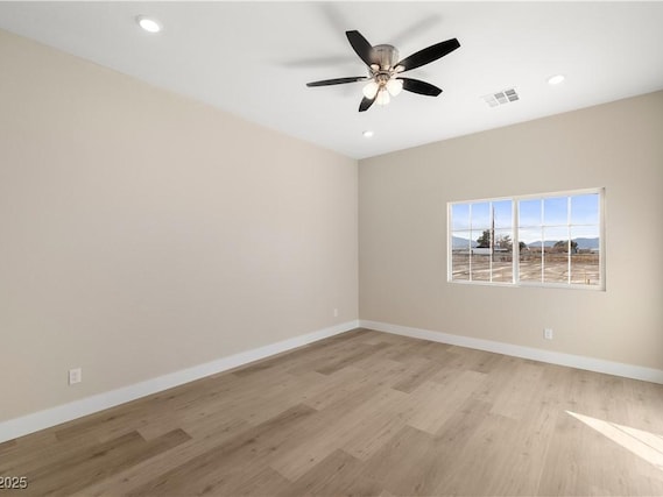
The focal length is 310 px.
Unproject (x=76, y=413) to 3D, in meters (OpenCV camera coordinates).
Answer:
(-2.08, 1.35, 2.55)

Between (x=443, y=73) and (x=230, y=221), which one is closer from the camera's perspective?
(x=443, y=73)

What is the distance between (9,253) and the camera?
2281 mm

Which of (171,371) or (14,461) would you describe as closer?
(14,461)

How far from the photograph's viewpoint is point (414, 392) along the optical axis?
2.97m

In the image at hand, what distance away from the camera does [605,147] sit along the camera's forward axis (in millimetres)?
3333

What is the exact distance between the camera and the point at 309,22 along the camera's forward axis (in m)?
2.18

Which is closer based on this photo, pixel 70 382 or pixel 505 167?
pixel 70 382

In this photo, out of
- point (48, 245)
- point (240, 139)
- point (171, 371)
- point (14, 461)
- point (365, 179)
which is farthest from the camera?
point (365, 179)

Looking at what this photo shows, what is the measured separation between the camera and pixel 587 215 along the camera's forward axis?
11.6 feet

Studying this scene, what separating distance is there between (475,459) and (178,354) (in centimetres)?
278

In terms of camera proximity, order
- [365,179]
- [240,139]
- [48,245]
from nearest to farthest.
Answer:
[48,245] < [240,139] < [365,179]

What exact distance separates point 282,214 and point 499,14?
3034 millimetres

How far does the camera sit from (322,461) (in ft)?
6.62

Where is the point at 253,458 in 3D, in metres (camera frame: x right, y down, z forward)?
(-0.52, 1.39, 2.06)

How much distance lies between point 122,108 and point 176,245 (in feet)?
4.33

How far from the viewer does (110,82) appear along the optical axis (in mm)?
2766

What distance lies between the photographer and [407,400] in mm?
2817

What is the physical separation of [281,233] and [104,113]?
2215mm

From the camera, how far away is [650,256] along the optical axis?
10.2 feet

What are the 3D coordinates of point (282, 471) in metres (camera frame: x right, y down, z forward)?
(-0.30, 1.39, 1.92)

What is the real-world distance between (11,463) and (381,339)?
3.91 meters

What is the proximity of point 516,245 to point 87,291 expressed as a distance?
15.4ft
